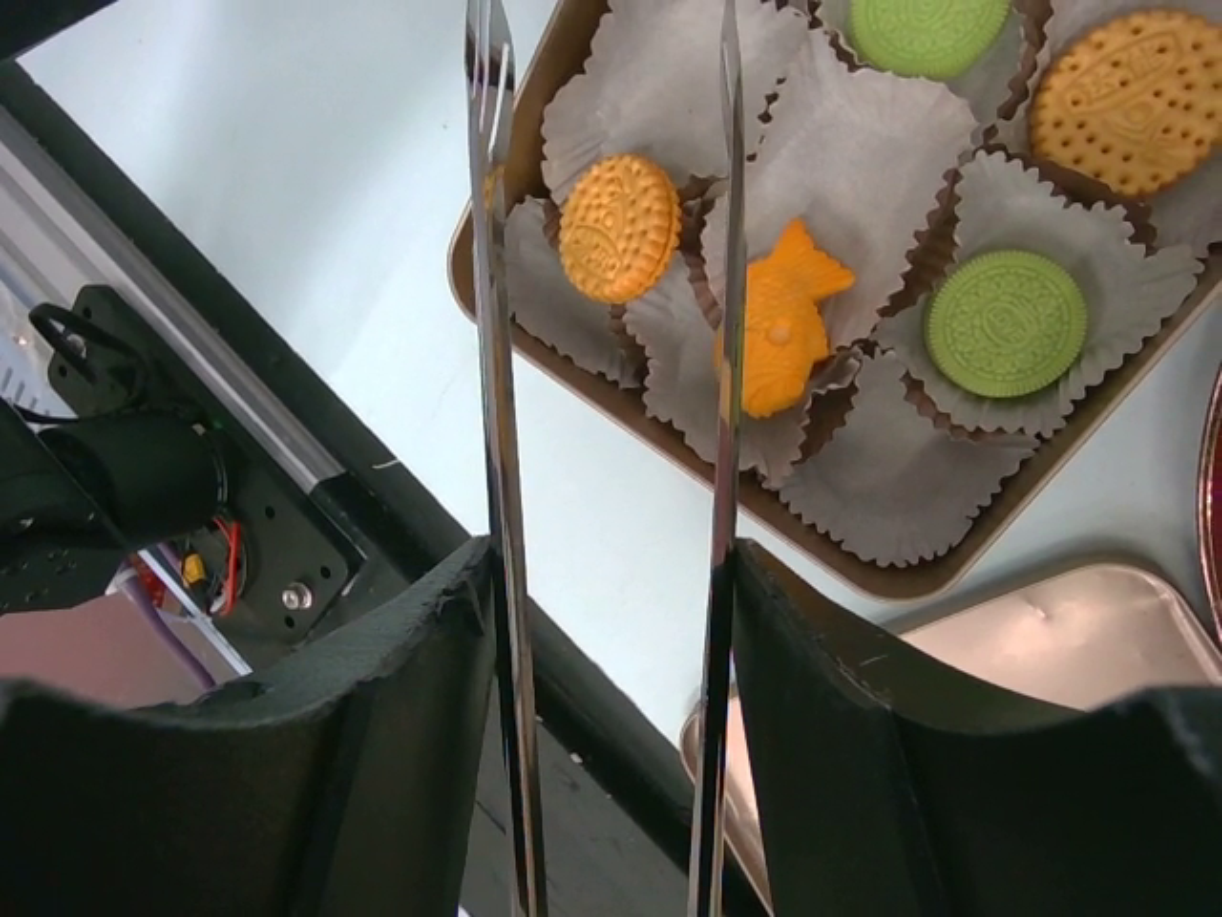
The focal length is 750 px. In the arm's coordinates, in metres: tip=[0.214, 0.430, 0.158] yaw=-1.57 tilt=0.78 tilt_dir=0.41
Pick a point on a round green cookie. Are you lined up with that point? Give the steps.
Round green cookie: at (1007, 316)
Spot straight below the gripper: (728, 462)
Error right in the image ≈ 0.079 m
Error up in the image ≈ 0.045 m
Image right, in the arm's axes = (cos(yaw), sin(yaw)) = (cos(-1.57), sin(-1.57)) = (0.001, -1.000)
Image up, in the arm's axes = (-sin(yaw), cos(yaw)) = (1.000, 0.001)
Move = error right * image right + error up * image up = 0.079 * (0.001, -1.000) + 0.045 * (1.000, 0.001) = (0.045, -0.079) m
Goal = tip + move = (0.214, 0.430) + (0.045, -0.079) = (0.259, 0.351) m
Distance to move = sqrt(0.045^2 + (-0.079)^2) = 0.091 m
Lined up (within 0.02 m)? 0.091 >= 0.02, so no
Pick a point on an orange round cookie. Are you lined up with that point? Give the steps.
Orange round cookie: at (621, 209)
Spot straight below the gripper: (728, 462)
Error right in the image ≈ -0.036 m
Error up in the image ≈ 0.079 m
Image right, in the arm's axes = (cos(yaw), sin(yaw)) = (cos(-1.57), sin(-1.57)) = (0.001, -1.000)
Image up, in the arm's axes = (-sin(yaw), cos(yaw)) = (1.000, 0.001)
Move = error right * image right + error up * image up = -0.036 * (0.001, -1.000) + 0.079 * (1.000, 0.001) = (0.079, 0.036) m
Goal = tip + move = (0.214, 0.430) + (0.079, 0.036) = (0.293, 0.466) m
Distance to move = sqrt(0.079^2 + 0.036^2) = 0.087 m
Lined up (within 0.02 m)? 0.087 >= 0.02, so no
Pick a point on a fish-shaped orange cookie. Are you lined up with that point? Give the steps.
Fish-shaped orange cookie: at (791, 277)
Spot straight below the gripper: (728, 462)
Error right in the image ≈ 0.016 m
Error up in the image ≈ 0.057 m
Image right, in the arm's axes = (cos(yaw), sin(yaw)) = (cos(-1.57), sin(-1.57)) = (0.001, -1.000)
Image up, in the arm's axes = (-sin(yaw), cos(yaw)) = (1.000, 0.001)
Move = error right * image right + error up * image up = 0.016 * (0.001, -1.000) + 0.057 * (1.000, 0.001) = (0.057, -0.016) m
Goal = tip + move = (0.214, 0.430) + (0.057, -0.016) = (0.271, 0.414) m
Distance to move = sqrt(0.057^2 + (-0.016)^2) = 0.059 m
Lined up (within 0.02 m)? 0.059 >= 0.02, so no
